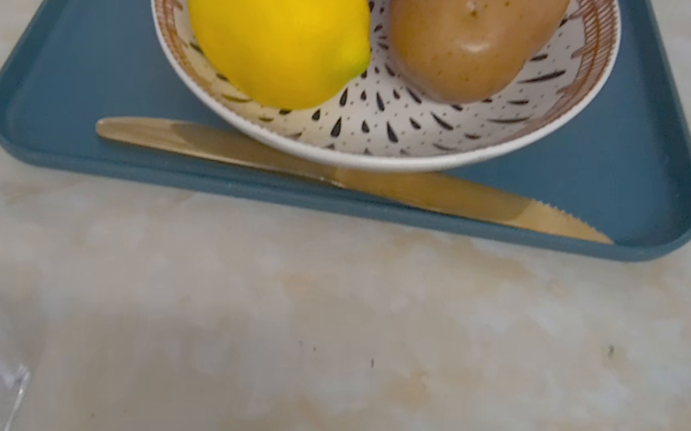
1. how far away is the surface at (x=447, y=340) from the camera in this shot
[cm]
21.0 cm.
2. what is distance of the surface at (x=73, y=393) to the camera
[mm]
178 mm.
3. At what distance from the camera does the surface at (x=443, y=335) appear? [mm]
211 mm.
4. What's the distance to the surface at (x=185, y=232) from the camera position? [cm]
21.5 cm.
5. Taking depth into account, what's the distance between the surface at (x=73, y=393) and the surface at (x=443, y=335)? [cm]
13.0 cm.
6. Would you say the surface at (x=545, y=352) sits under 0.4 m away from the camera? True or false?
True.
